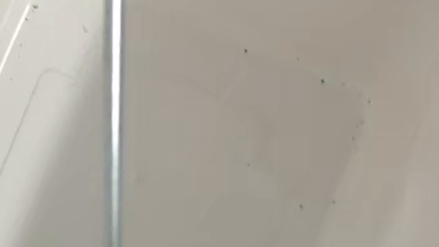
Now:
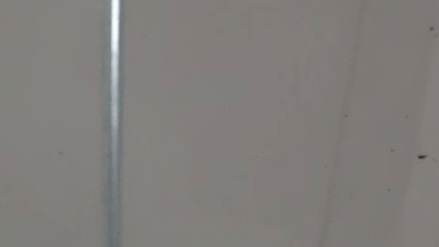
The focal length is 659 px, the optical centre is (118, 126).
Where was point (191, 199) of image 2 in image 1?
out of view
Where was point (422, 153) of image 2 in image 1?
out of view
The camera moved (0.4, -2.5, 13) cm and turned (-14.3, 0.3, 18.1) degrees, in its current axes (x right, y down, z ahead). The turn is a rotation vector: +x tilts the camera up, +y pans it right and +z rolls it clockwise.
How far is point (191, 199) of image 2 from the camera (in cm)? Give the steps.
Match in image 1: out of view, so can't triangulate
Depth by eye ~ 19.3 cm
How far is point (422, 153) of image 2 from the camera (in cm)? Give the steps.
Match in image 1: out of view, so can't triangulate
Depth by eye ~ 17.5 cm
